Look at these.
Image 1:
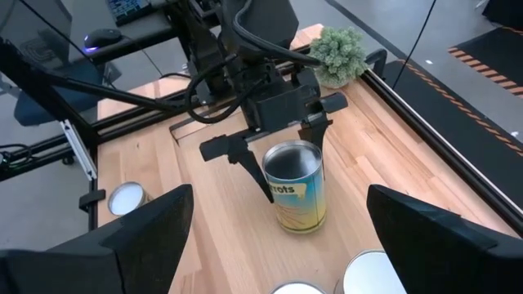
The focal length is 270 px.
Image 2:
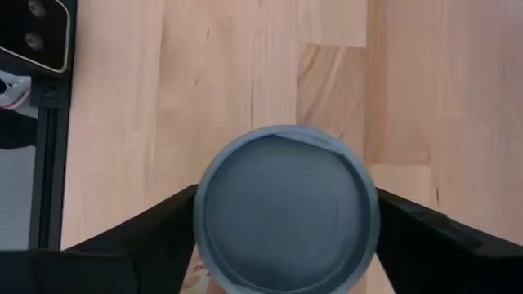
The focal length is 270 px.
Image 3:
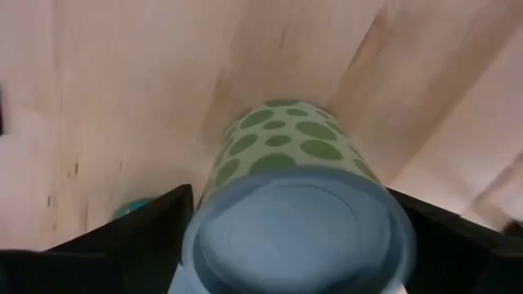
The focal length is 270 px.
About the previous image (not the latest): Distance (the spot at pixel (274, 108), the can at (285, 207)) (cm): 9
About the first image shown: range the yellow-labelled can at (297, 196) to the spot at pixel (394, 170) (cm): 33
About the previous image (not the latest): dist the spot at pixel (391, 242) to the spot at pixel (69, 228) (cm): 18
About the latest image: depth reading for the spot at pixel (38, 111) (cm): 10
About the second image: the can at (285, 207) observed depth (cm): 9
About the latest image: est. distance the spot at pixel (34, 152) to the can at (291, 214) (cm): 11
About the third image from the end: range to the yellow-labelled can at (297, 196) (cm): 31
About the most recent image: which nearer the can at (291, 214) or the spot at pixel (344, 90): can at (291, 214)
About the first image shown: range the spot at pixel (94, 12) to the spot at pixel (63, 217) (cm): 122
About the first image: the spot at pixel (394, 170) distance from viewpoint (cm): 54
